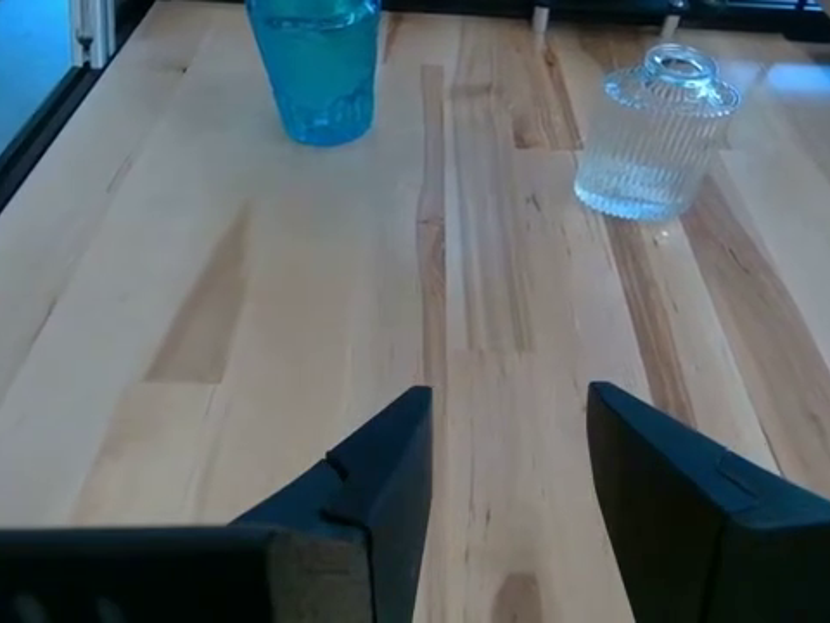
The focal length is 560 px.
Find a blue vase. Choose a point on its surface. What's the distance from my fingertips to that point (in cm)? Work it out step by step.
Where the fingertips would meet: pixel (512, 407), depth ≈ 10.9 cm
Blue vase: pixel (315, 33), depth ≈ 28.5 cm
Ahead = object depth - fingertip depth = 28.5 - 10.9 = 17.6 cm
Right of the fingertips ≈ -8.4 cm
Down from the fingertips ≈ -16.0 cm
Straight-line distance = √(ahead² + right² + down²) = √(17.6² + (-8.4)² + (-16.0)²) = 25.2 cm
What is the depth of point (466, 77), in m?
0.399
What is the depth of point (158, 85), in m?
0.368
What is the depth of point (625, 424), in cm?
8.4
